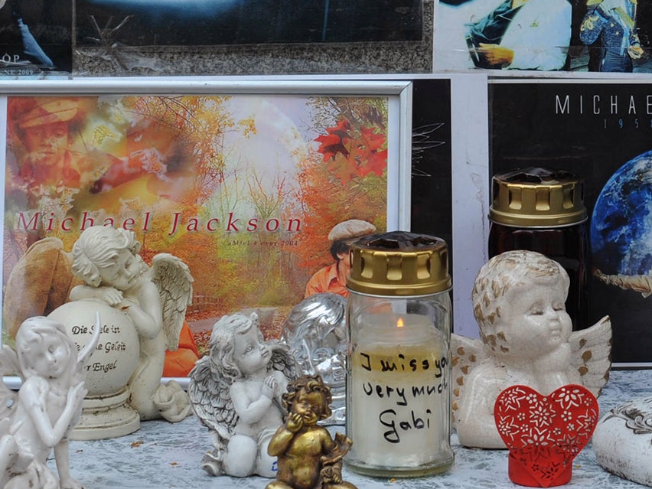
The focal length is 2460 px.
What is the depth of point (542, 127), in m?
1.570
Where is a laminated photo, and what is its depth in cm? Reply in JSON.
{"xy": [189, 190], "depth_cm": 155.6}
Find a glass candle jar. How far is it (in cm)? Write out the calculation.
Location: (400, 358)
Edges: (400, 233), (400, 477)
Size in the image = 477 - 233 = 244 px
True size: about 13.7 cm
Depth = focal length * true size / size in the image = 2460 * 13.7 / 244 = 138.1 cm
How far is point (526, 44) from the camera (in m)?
1.572
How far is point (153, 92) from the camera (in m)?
1.555
